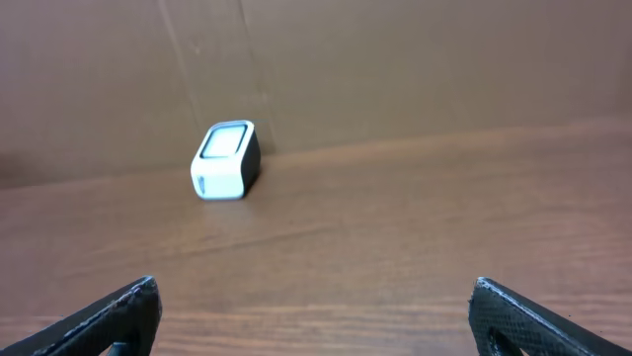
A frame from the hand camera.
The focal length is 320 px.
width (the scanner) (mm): 111
